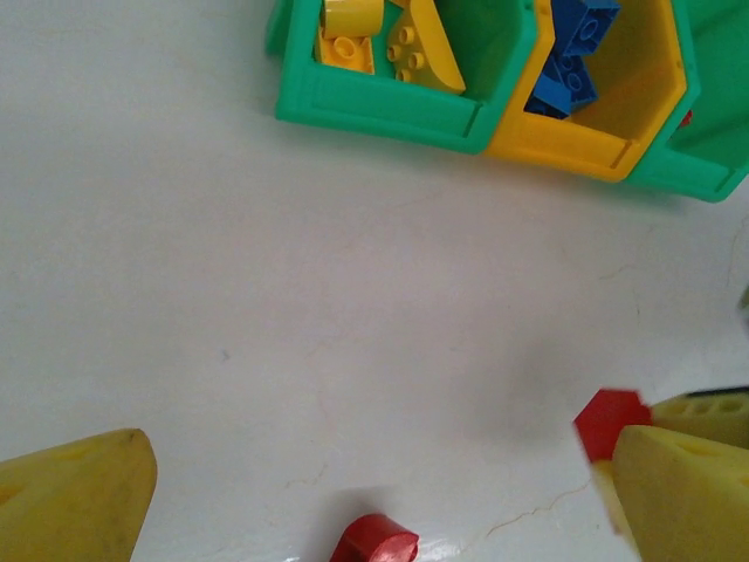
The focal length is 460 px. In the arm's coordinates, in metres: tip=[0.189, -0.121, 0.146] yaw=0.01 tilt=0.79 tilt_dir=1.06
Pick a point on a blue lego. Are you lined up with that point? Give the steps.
Blue lego: pixel (583, 22)
Going straight down, the gripper lands at: (249, 413)
Gap right in the image ~ 0.187 m
Gap up in the image ~ 0.238 m
Image right, in the arm's axes = (cos(yaw), sin(yaw)) = (cos(0.01), sin(0.01)) = (1.000, 0.010)
Image up, in the arm's axes = (-sin(yaw), cos(yaw)) = (-0.010, 1.000)
Move = gap right * image right + gap up * image up = 0.187 * (1.000, 0.010) + 0.238 * (-0.010, 1.000) = (0.185, 0.240) m
Goal = tip + move = (0.189, -0.121) + (0.185, 0.240) = (0.374, 0.119) m
Distance to move = sqrt(0.185**2 + 0.240**2) = 0.303 m
Lined up (within 0.02 m)? 0.303 >= 0.02, so no
